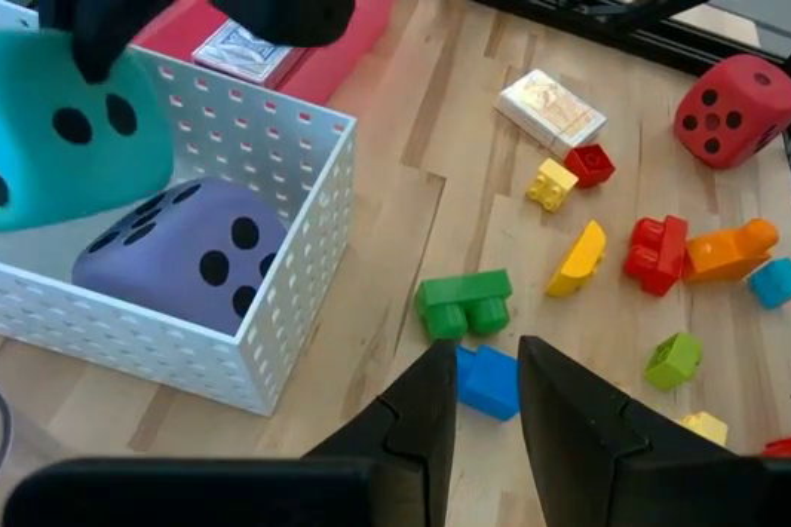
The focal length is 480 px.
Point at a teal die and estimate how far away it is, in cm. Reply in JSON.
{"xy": [67, 135], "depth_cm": 21.5}
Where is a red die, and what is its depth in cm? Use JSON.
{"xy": [741, 104], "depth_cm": 45.2}
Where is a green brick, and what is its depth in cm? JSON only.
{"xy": [674, 361], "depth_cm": 33.6}
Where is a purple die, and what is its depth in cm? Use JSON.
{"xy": [180, 260], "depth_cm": 22.1}
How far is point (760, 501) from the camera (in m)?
0.036
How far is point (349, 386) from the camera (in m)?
0.314
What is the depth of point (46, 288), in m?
0.189
